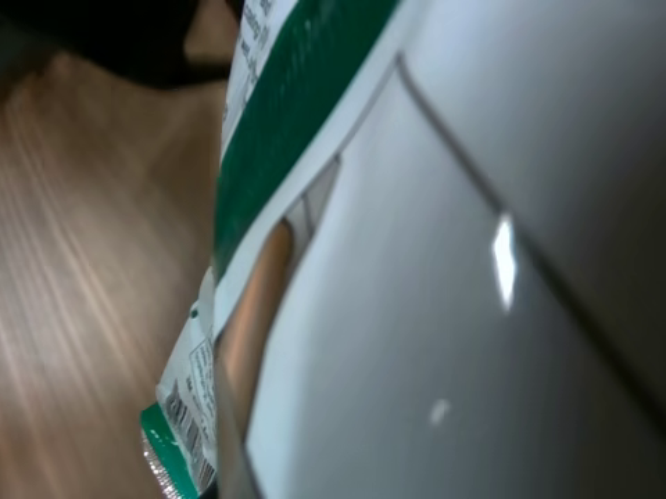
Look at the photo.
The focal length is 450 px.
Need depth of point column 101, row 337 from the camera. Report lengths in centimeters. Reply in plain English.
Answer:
Point column 101, row 337 has a depth from the camera of 27.9 centimeters.
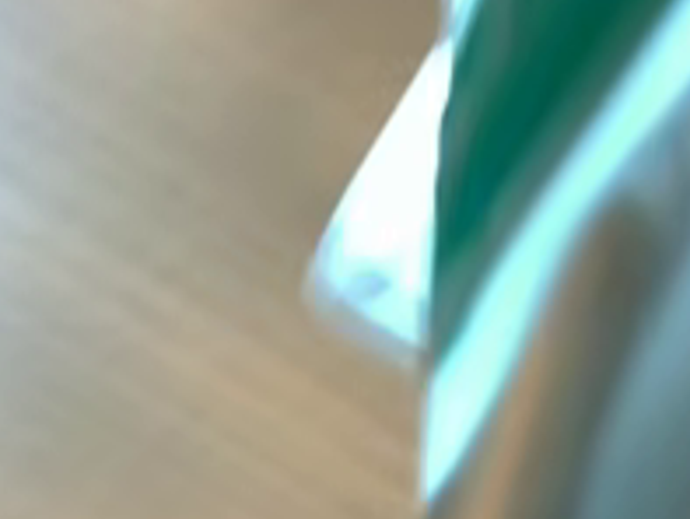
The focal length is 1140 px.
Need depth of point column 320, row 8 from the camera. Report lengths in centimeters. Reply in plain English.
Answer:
Point column 320, row 8 has a depth from the camera of 38.0 centimeters.
